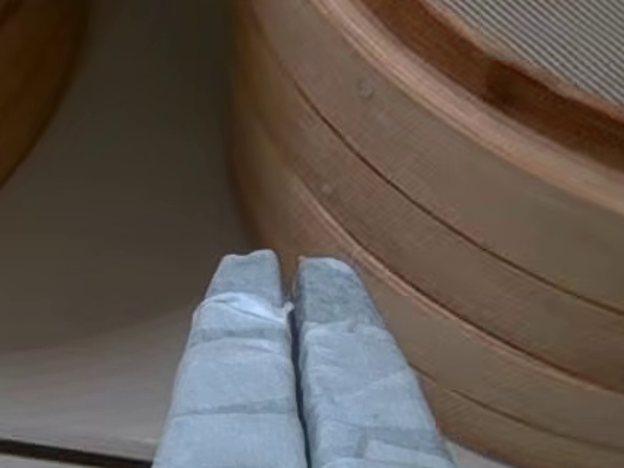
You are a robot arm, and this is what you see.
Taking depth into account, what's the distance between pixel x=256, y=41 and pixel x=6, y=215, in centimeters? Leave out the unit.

12.9

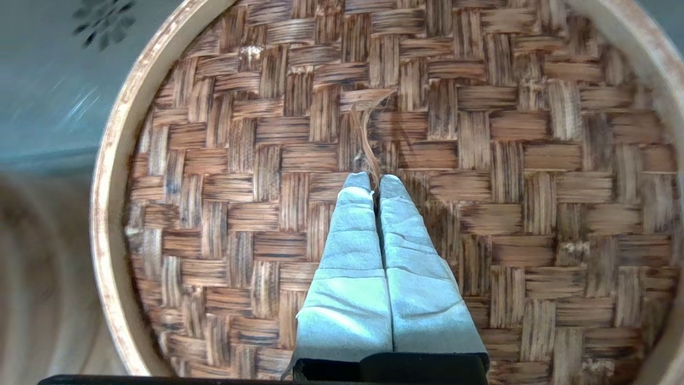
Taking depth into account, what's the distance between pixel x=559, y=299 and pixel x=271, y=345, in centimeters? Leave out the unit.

13.5

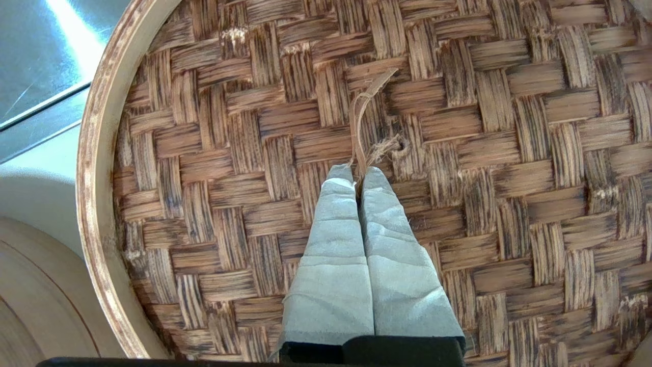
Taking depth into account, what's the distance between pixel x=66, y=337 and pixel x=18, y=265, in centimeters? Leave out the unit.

6.0

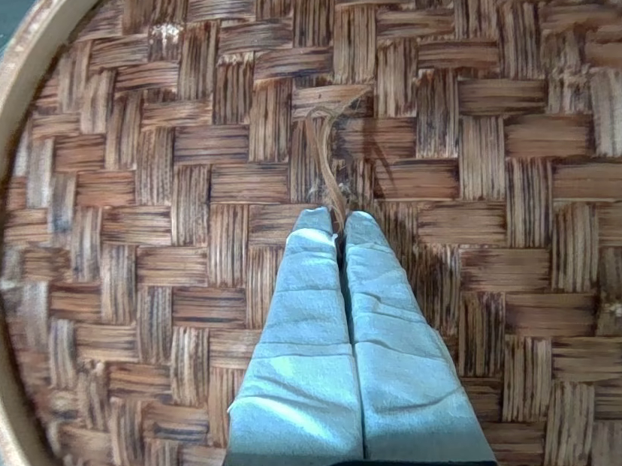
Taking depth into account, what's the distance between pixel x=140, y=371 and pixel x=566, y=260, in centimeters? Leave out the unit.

15.5

